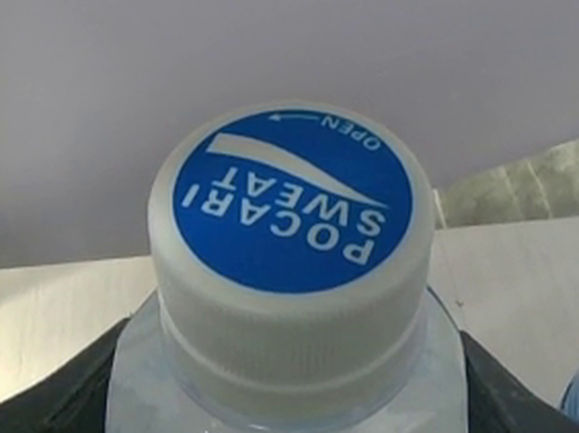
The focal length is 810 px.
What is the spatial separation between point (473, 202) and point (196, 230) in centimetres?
37.8

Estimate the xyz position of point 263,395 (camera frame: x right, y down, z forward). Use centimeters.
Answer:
(-0.3, 2.1, 9.6)

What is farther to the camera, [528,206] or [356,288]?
[528,206]

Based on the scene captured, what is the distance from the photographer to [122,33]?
0.313 metres

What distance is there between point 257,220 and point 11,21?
0.232 m

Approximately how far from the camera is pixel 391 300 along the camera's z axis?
0.288 ft

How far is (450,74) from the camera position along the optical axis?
402 mm

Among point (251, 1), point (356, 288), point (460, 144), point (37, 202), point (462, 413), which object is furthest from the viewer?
point (460, 144)

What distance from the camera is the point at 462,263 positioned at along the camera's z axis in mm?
339

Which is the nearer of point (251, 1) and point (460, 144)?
point (251, 1)

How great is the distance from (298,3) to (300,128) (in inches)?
9.75

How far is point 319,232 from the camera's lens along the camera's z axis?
0.090 m

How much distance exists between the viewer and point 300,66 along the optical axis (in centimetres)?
36.0

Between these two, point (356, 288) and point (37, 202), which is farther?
point (37, 202)

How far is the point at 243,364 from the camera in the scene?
9.2cm

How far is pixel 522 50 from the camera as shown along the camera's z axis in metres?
0.412

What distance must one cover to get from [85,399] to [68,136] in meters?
0.245

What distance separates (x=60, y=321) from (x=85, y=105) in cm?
8.6

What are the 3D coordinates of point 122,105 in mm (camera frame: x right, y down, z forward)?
(-68, -45, 336)

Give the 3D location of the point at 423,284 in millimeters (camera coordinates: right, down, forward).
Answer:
(16, 8, 95)

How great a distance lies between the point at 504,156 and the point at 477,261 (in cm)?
14.5

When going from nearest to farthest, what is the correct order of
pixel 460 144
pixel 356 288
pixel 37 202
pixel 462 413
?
pixel 356 288, pixel 462 413, pixel 37 202, pixel 460 144

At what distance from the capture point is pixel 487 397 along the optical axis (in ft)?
0.343
